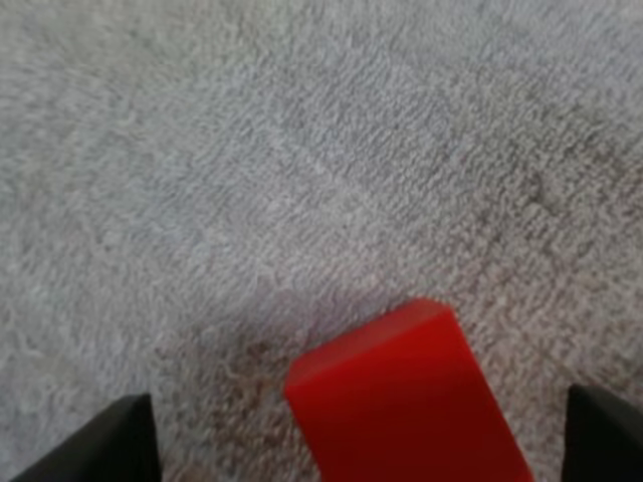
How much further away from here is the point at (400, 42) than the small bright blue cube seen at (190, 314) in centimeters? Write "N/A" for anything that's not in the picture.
N/A
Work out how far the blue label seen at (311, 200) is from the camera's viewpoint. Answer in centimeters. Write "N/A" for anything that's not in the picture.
N/A
